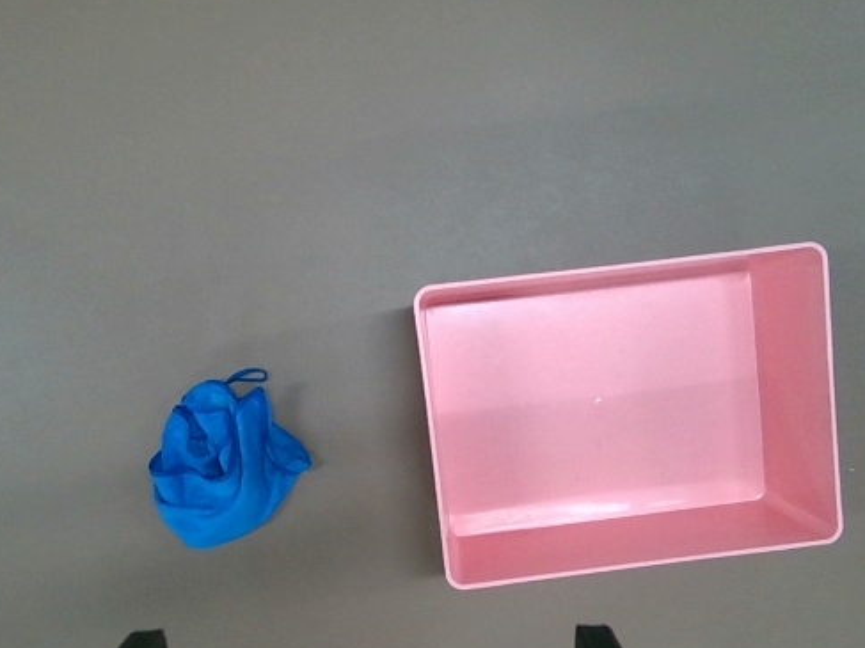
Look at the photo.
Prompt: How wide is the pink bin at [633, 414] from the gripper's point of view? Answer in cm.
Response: 33 cm

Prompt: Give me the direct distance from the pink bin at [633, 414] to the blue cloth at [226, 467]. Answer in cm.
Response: 37 cm

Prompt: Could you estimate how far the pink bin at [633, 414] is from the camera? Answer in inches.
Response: 25 in

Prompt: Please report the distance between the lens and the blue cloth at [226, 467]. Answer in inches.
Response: 23 in

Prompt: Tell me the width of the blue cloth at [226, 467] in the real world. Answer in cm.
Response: 13 cm

